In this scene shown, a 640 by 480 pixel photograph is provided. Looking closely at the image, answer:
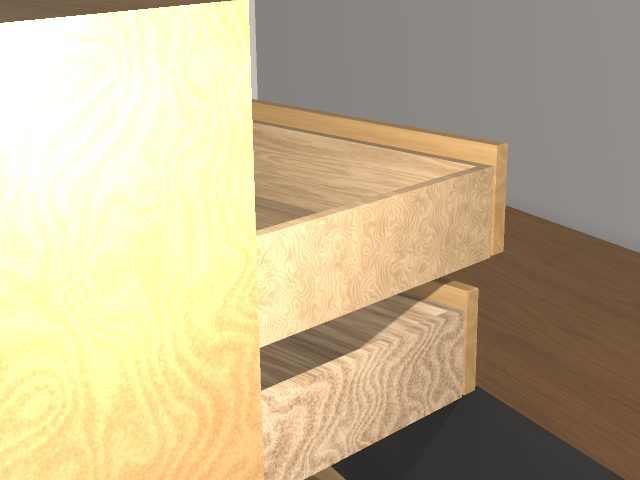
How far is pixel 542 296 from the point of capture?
325.5 centimetres

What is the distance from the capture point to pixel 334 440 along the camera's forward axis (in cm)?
65.4

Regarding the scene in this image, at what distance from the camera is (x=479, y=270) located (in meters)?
3.488

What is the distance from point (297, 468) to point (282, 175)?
287mm

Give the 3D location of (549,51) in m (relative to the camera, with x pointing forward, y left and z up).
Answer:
(3.862, -0.822, 0.675)

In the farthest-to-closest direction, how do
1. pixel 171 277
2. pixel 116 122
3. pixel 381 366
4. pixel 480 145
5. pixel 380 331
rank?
pixel 380 331
pixel 480 145
pixel 381 366
pixel 171 277
pixel 116 122

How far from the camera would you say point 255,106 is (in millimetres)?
870

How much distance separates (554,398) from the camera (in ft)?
8.512

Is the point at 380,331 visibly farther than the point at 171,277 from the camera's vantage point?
Yes

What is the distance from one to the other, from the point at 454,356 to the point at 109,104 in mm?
350

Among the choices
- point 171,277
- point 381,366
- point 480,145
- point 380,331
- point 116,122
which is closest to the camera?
point 116,122

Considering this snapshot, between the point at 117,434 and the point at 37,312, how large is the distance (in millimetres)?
79

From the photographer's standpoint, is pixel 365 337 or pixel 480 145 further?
pixel 365 337

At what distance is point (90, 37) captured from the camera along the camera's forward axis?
446 millimetres

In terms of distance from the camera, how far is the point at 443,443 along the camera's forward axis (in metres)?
0.775

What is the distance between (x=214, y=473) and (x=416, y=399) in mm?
195

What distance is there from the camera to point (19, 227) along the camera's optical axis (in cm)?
44.1

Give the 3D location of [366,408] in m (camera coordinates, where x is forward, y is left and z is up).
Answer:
(0.670, -0.029, -0.105)

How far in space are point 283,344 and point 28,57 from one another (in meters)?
0.437

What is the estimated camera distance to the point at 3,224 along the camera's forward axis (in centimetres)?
43.5

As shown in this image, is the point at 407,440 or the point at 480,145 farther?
the point at 407,440

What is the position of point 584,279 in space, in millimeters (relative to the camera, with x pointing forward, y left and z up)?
(3394, -832, -124)

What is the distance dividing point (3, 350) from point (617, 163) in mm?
3423
